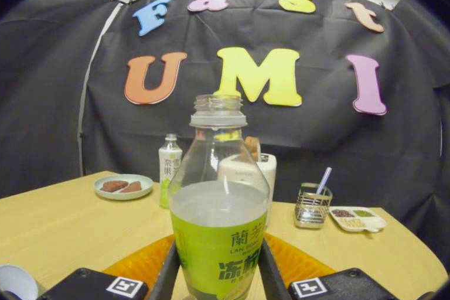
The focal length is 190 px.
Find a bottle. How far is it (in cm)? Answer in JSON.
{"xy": [220, 203], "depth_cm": 9.7}
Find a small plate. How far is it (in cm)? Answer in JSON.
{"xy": [113, 195], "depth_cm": 47.6}
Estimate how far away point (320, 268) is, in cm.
8.2
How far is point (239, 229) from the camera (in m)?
0.096
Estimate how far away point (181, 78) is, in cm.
68.3
